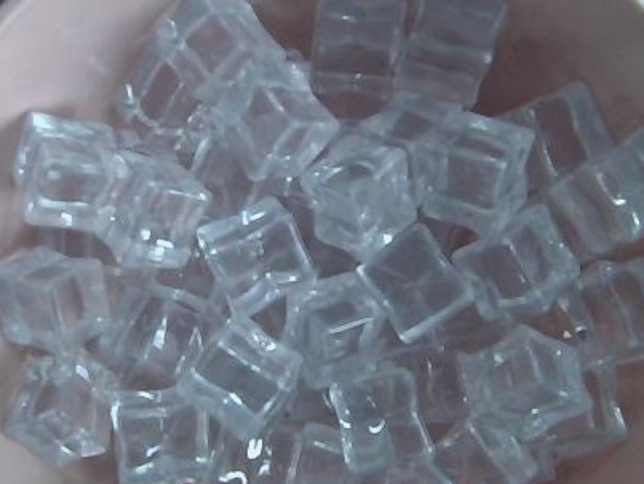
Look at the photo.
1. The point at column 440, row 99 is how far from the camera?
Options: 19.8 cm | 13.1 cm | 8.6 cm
19.8 cm
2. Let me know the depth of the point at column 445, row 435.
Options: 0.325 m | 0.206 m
0.206 m
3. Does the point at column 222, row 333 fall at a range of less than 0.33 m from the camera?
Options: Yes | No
Yes
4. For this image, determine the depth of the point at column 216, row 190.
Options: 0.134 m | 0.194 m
0.194 m
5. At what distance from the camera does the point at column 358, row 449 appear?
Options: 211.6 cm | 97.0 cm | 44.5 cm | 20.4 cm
20.4 cm
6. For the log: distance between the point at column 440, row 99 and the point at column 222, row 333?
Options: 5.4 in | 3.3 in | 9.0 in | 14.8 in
3.3 in
